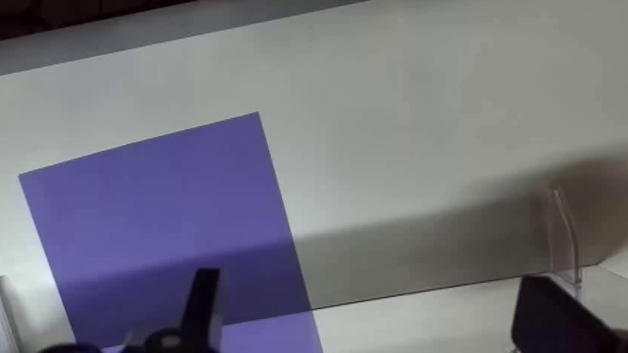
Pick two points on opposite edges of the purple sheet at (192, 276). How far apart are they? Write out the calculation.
True span ≈ 25.8 cm
Endpoints: (66, 310), (294, 249)
Span in pixels = √((294 - 66)² + (310 - 249)²) = 236 px
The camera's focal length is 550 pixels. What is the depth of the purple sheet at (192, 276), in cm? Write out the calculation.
Depth = focal length · true span / span in pixels = 550 · 25.8 / 236 = 60.1 cm
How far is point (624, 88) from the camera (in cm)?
59.4
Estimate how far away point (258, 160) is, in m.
0.583
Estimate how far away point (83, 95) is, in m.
0.558
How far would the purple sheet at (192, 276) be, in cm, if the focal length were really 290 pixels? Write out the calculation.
Depth = focal length · true span / span in pixels = 290 · 25.8 / 236 = 31.7 cm
